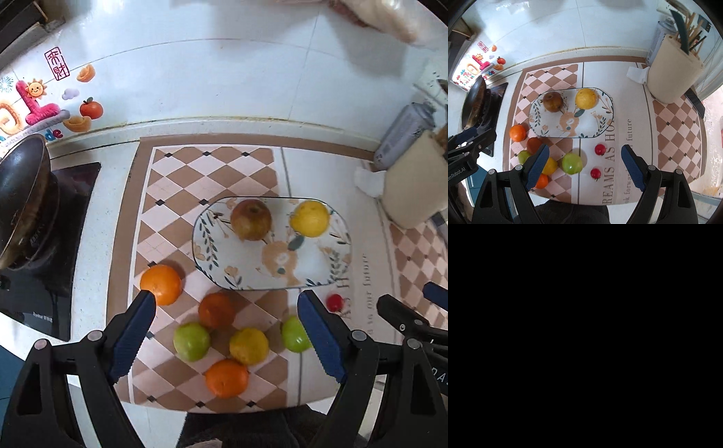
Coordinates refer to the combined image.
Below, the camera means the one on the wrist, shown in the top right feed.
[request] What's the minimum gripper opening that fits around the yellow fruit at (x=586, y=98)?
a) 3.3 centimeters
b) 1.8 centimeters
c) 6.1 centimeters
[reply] c) 6.1 centimeters
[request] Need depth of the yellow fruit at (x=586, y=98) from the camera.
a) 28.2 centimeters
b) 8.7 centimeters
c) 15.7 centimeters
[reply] a) 28.2 centimeters
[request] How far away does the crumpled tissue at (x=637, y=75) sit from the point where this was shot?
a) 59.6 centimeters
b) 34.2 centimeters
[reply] b) 34.2 centimeters
